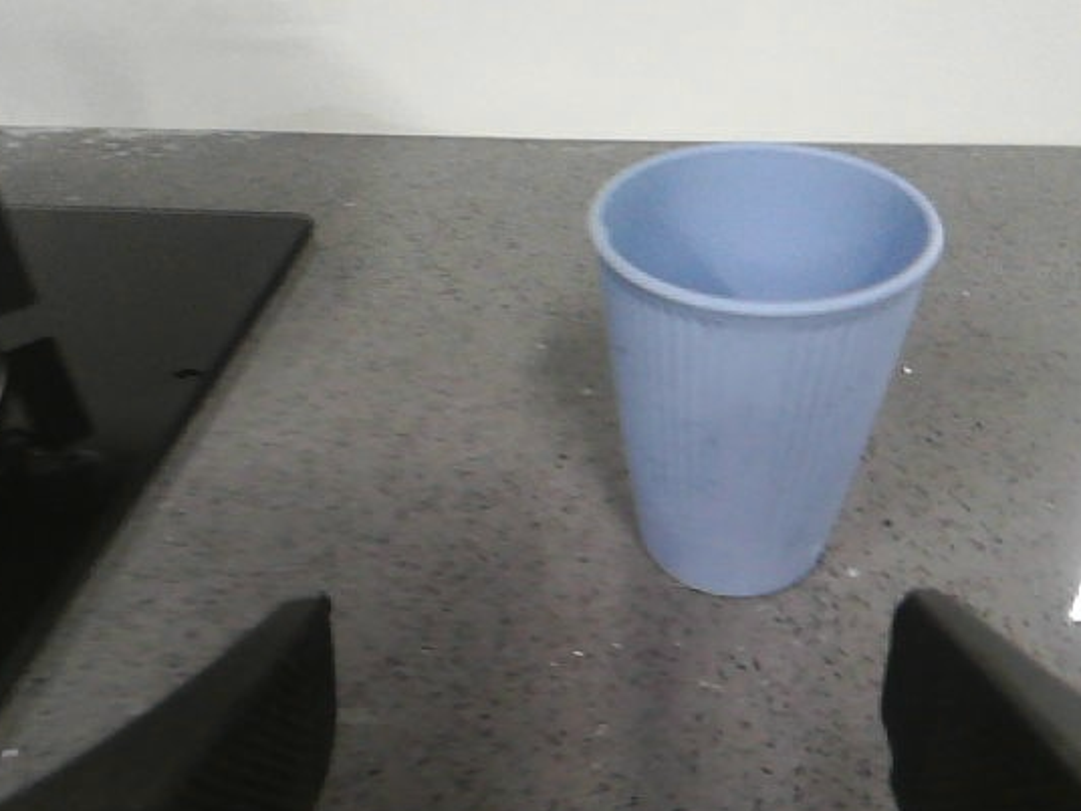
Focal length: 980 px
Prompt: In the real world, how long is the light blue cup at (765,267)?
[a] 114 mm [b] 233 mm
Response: [a]

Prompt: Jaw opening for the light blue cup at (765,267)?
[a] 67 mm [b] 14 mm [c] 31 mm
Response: [a]

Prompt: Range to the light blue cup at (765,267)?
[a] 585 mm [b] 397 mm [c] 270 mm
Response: [c]

